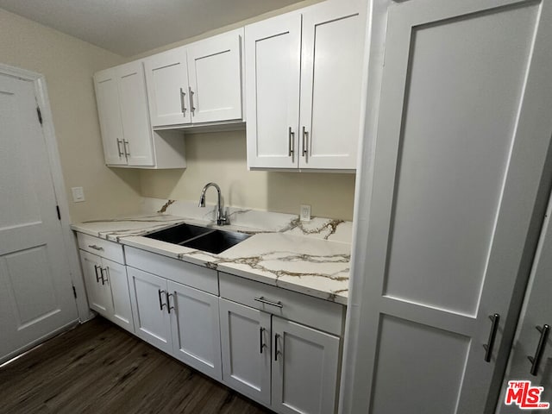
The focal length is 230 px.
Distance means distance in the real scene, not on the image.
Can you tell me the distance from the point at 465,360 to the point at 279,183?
131 cm

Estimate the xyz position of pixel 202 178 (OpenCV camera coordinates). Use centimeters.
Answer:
(-66, -25, 204)

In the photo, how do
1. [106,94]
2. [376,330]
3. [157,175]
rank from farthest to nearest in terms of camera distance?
[157,175], [106,94], [376,330]

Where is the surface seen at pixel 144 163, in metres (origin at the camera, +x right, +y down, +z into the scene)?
(-1.07, -0.35, 1.86)

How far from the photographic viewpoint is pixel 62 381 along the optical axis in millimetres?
1500

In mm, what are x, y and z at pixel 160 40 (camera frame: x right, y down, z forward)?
(-954, -1383, 1894)

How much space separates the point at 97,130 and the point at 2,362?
6.13ft

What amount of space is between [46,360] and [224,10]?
2.76 meters

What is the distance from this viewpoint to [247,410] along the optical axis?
1.34 meters

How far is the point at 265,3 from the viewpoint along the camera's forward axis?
145 centimetres

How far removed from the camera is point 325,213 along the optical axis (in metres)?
1.57

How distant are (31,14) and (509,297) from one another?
9.58 ft

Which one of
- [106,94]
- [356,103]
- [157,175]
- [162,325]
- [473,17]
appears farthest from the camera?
[157,175]

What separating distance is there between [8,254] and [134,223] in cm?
78

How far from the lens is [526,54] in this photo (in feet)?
1.82

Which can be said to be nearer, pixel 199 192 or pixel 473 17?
pixel 473 17

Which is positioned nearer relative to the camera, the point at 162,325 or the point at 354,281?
the point at 354,281

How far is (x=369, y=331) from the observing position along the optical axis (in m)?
0.84

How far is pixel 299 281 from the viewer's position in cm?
100

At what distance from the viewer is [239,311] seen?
1.20 metres

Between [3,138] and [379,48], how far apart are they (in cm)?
231

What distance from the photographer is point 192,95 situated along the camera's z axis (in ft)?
4.97

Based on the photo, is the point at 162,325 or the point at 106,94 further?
the point at 106,94
